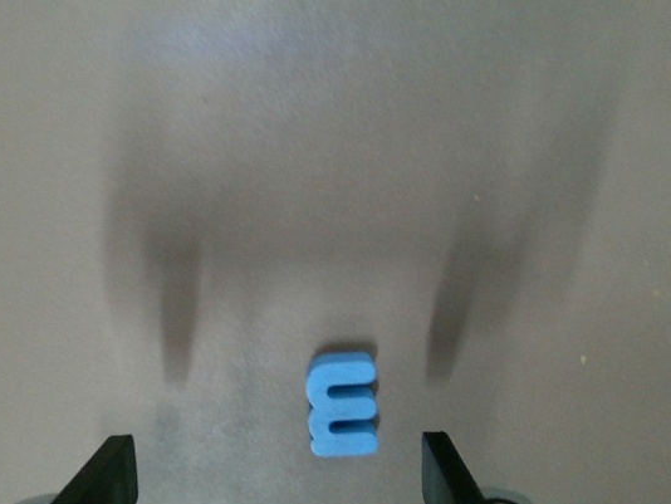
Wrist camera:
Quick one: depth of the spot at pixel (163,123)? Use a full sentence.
The depth at the spot at pixel (163,123) is 15.2 cm.
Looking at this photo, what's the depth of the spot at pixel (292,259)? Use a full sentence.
The distance between the lens and the spot at pixel (292,259) is 16.3 cm.
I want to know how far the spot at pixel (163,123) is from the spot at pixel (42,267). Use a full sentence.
A string stretched from the spot at pixel (163,123) to the spot at pixel (42,267) would measure 6.5 cm.
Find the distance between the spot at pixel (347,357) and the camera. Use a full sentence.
The spot at pixel (347,357) is at a depth of 16.8 cm.
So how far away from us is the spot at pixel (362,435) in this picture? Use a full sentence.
The spot at pixel (362,435) has a depth from the camera of 17.1 cm.
